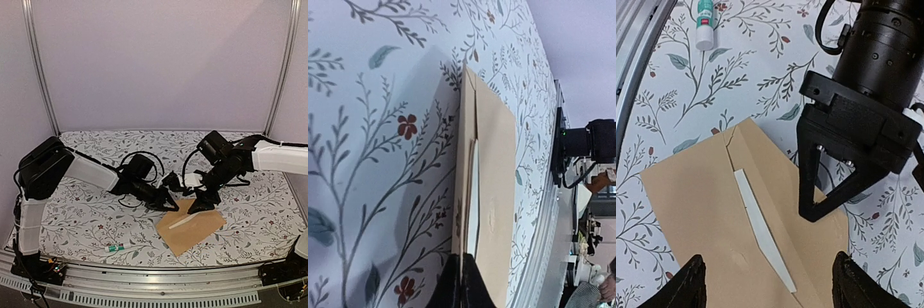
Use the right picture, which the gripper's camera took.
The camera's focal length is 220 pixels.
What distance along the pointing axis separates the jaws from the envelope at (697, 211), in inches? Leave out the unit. 3
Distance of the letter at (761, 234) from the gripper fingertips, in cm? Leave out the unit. 10
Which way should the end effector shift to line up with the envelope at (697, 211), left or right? left
